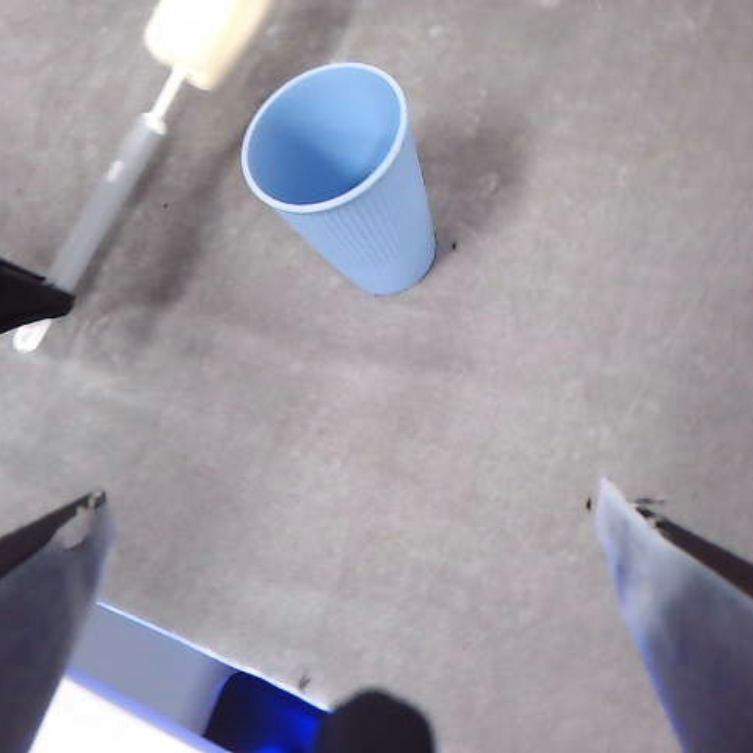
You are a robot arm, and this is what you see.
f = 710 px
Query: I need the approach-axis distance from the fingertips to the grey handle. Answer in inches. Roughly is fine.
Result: 15 inches.
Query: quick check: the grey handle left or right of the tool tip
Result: Left.
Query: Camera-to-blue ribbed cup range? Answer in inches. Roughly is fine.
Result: 15 inches.
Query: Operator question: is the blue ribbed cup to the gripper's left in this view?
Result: Yes.
